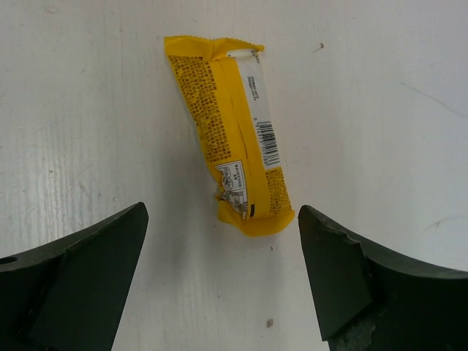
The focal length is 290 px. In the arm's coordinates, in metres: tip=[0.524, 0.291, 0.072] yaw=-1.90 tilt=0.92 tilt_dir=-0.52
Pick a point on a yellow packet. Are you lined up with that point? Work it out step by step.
Yellow packet: pixel (218, 72)
Where the gripper would land, going straight down: (208, 204)
Offset right in the picture ≈ 0.001 m
Offset up in the picture ≈ 0.080 m
Picture right, in the arm's axes = (cos(yaw), sin(yaw)) = (cos(-1.90), sin(-1.90)) = (-0.323, -0.946)
Picture up, in the arm's axes = (-sin(yaw), cos(yaw)) = (0.946, -0.323)
Move = offset right × picture right + offset up × picture up = 0.001 × (-0.323, -0.946) + 0.080 × (0.946, -0.323) = (0.075, -0.027) m
New position = tip + move = (0.524, 0.291) + (0.075, -0.027) = (0.599, 0.264) m
Distance to move = √(0.075² + (-0.027)²) = 0.080 m
Lined up (within 0.02 m)? 0.080 ≥ 0.02, so no
